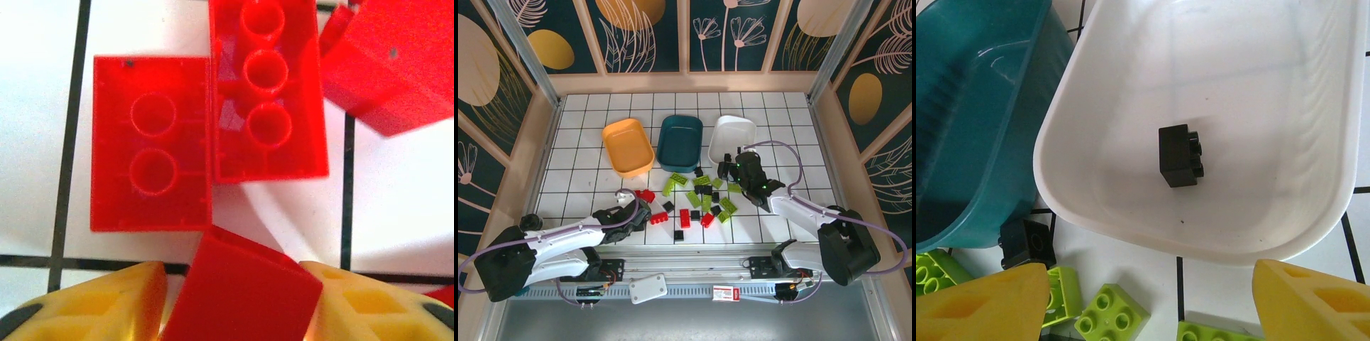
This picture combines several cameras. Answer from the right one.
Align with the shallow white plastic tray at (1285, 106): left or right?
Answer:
right
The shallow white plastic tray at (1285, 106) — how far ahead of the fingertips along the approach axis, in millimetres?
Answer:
130
